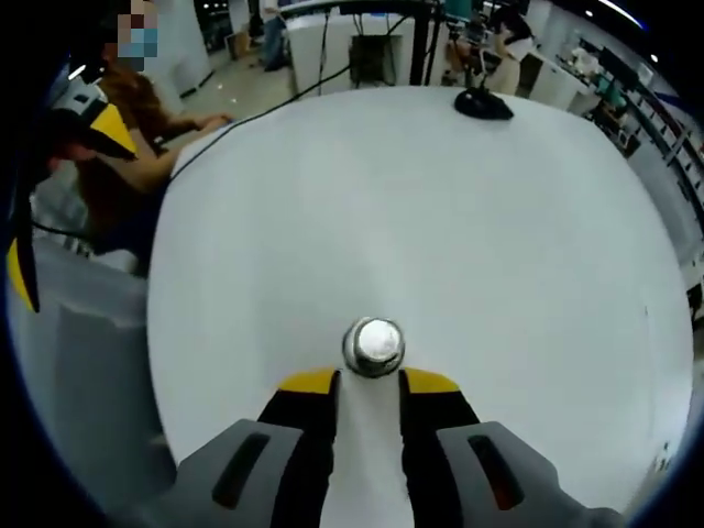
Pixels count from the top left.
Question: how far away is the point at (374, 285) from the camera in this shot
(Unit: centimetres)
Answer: 16.2 cm.

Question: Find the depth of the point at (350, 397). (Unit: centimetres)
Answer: 13.2 cm.

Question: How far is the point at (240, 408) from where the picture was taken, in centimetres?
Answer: 12.7 cm.

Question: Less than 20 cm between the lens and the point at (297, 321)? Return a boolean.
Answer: True

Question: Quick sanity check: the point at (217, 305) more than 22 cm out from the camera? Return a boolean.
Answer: False

